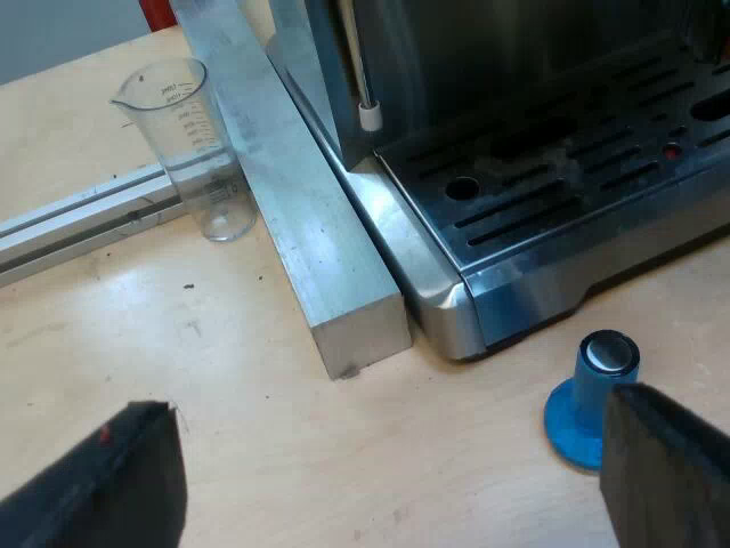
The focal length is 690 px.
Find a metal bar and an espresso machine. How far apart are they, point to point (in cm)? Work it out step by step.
Metal bar: at (297, 217), depth ≈ 40.7 cm
Espresso machine: at (548, 171), depth ≈ 38.9 cm
Offset across the image ≈ 14.5 cm
Depth offset = 40.7 - 38.9 = 1.8 cm
Straight-line distance = sqrt(offset across the image^2 + depth offset^2) = sqrt(14.5^2 + 1.8^2) = 14.6 cm
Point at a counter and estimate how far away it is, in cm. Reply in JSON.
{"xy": [251, 400], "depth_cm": 39.4}
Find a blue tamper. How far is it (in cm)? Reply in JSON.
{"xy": [593, 394], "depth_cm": 30.3}
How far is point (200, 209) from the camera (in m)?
0.460
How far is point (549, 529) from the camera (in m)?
0.321
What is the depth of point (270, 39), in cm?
53.3
